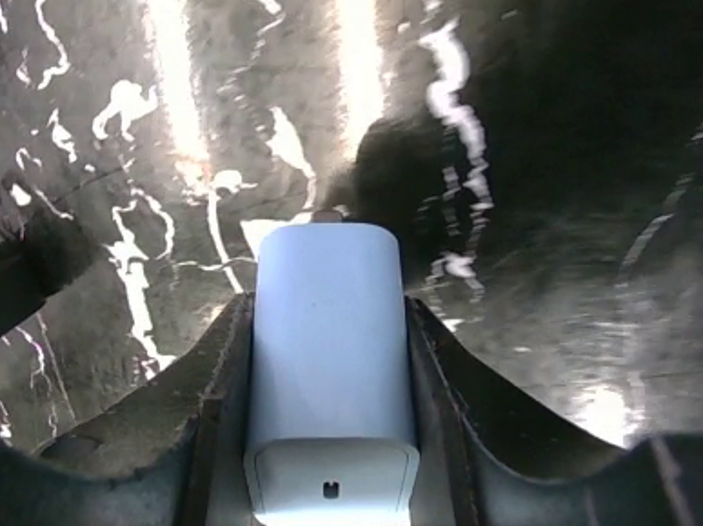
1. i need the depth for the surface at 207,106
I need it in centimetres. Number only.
15.5
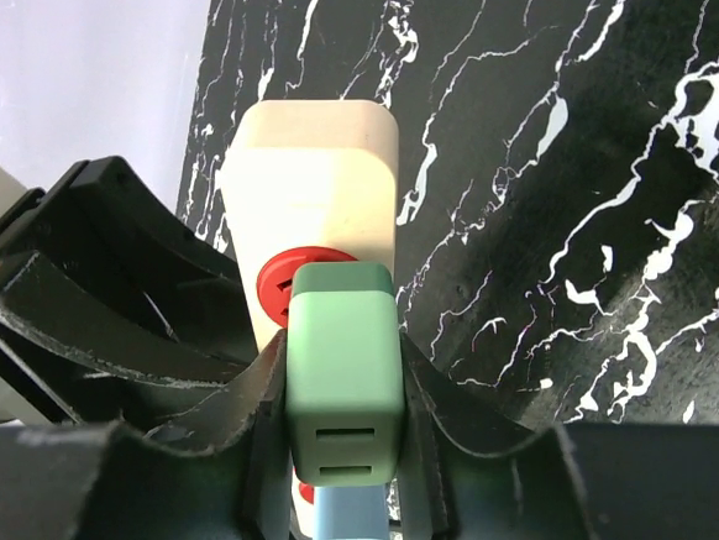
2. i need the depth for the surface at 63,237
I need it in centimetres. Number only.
15.6
